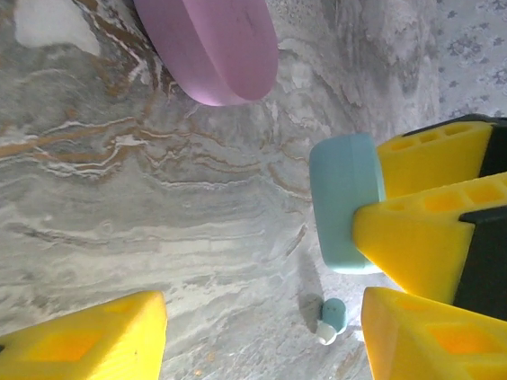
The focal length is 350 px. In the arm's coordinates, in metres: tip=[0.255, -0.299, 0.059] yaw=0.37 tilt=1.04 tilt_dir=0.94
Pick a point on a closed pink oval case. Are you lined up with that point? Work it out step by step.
Closed pink oval case: at (208, 27)
Spot straight below the gripper: (155, 282)
Offset right in the picture ~ -0.004 m
Offset up in the picture ~ 0.079 m
Picture right, in the arm's axes = (cos(yaw), sin(yaw)) = (cos(0.37), sin(0.37)) = (0.932, 0.362)
Picture up, in the arm's axes = (-sin(yaw), cos(yaw)) = (-0.362, 0.932)
Move = offset right * picture right + offset up * picture up = -0.004 * (0.932, 0.362) + 0.079 * (-0.362, 0.932) = (-0.032, 0.072) m
New position = tip + move = (0.255, -0.299) + (-0.032, 0.072) = (0.223, -0.227) m
Length of the move = sqrt((-0.032)**2 + 0.072**2) = 0.079 m
Lined up (within 0.02 m)? 0.079 >= 0.02, so no
